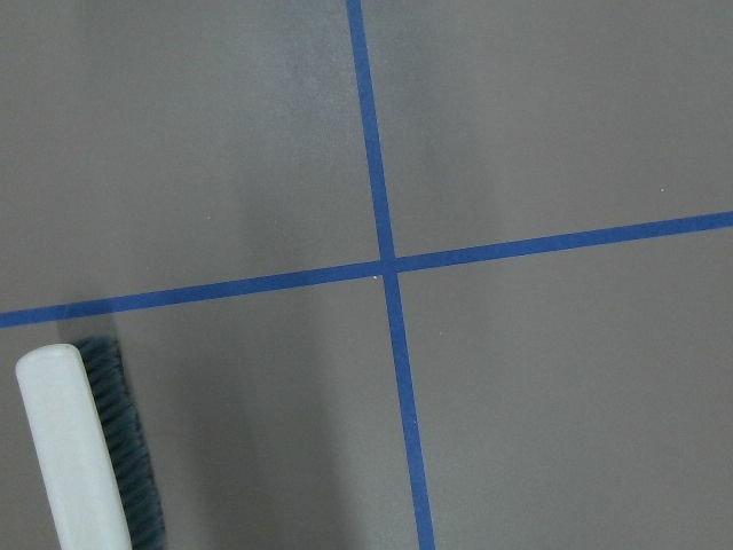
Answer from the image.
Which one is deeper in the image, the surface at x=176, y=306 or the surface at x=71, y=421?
the surface at x=176, y=306
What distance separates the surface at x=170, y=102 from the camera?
around 360 mm
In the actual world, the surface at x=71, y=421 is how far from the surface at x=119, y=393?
around 54 mm
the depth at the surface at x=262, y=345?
around 350 mm
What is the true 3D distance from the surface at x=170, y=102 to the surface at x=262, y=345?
around 176 mm
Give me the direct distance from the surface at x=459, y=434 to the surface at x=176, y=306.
around 204 mm
